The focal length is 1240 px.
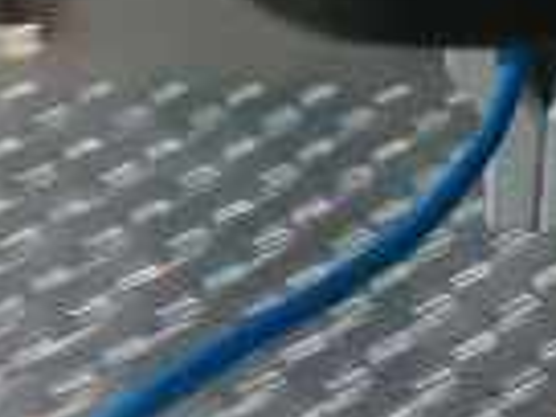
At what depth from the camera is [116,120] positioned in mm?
338

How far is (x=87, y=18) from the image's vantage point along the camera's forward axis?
14.25 inches

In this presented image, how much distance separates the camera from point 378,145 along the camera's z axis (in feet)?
1.08

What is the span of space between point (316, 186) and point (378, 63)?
0.153 ft

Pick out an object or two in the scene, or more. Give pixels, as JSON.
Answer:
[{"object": "blue cable", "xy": [243, 333]}]

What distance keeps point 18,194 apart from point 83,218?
0.02 meters

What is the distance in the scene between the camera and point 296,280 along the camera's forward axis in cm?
30.4

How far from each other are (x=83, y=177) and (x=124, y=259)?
0.03 meters

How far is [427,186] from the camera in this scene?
32.0cm

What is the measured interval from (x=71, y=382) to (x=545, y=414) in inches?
4.21

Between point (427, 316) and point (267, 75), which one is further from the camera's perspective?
point (267, 75)

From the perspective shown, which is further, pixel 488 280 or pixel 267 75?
pixel 267 75

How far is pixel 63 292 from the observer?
1.004 feet

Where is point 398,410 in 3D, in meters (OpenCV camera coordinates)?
(0.027, 0.046, 0.282)

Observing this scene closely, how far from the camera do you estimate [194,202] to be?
32.0 centimetres

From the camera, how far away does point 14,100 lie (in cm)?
34.5

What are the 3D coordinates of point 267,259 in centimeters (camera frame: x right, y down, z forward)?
(-0.2, 1.2, 30.8)
